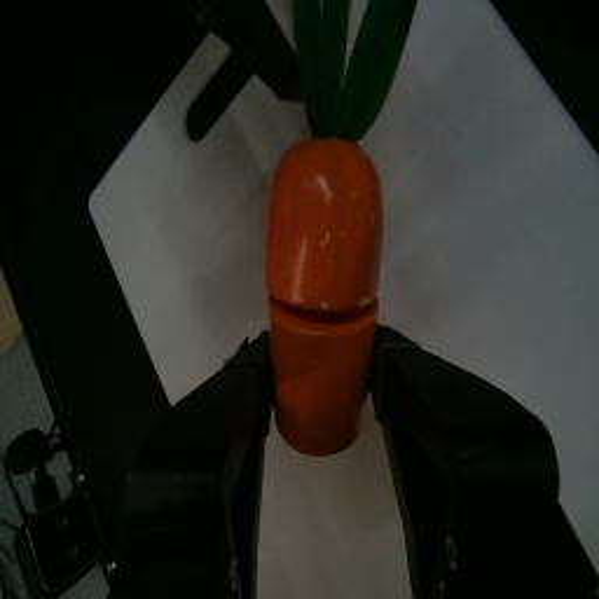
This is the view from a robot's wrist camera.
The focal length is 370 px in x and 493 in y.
1. If you stretched a string from the spot at pixel <118, 408> straight to the spot at pixel <134, 492>, how long would it be? Roughly is fine.
25 cm
2. If I'm looking through this camera, how far away is the spot at pixel <193, 366>? Roughly is fine.
27 cm
3. What's the depth to the spot at pixel <118, 408>? Roughly is fine.
29 cm
4. please estimate depth for the spot at pixel <155, 515>
Roughly is fine.
7 cm
5. What depth would a depth sensor at the camera report for the spot at pixel <410, 202>? Roughly is fine.
22 cm
